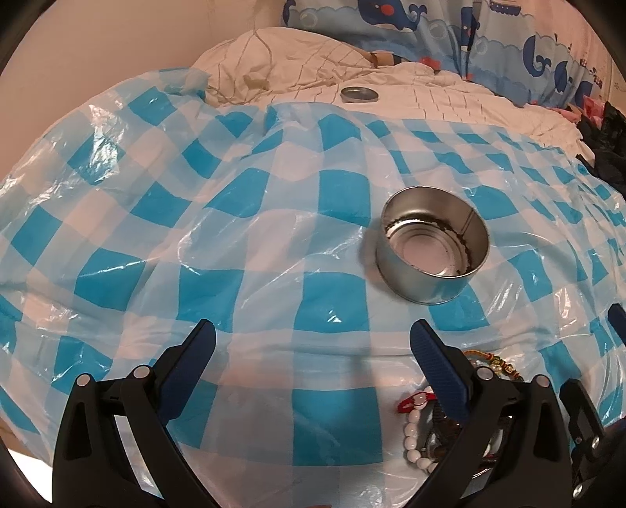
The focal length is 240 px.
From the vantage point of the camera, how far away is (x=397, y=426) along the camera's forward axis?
0.389 ft

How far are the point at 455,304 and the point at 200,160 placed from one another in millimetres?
347

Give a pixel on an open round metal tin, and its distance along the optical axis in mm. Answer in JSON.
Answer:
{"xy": [432, 244], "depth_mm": 215}

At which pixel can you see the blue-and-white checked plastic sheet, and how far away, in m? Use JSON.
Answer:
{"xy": [219, 218], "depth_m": 0.199}

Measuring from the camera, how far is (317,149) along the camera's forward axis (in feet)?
0.88

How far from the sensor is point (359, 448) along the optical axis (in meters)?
0.11

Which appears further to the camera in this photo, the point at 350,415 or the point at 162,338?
the point at 162,338

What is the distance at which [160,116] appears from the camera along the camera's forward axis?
0.23 meters

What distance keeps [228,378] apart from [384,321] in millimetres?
123

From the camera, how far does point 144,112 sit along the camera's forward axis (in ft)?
0.70

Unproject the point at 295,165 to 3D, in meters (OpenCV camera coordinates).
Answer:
(-0.017, -0.093, 0.241)

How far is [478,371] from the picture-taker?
0.208 ft

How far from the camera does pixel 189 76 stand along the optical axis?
0.966 feet

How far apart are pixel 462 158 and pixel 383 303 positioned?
0.977 feet

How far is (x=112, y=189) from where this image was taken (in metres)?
0.18

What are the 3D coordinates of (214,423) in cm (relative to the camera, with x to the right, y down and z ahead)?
(-6.2, 10.8, 11.7)

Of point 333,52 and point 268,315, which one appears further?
point 333,52

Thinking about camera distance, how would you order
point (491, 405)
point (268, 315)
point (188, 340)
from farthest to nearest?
point (268, 315), point (188, 340), point (491, 405)

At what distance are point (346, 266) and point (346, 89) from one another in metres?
0.58
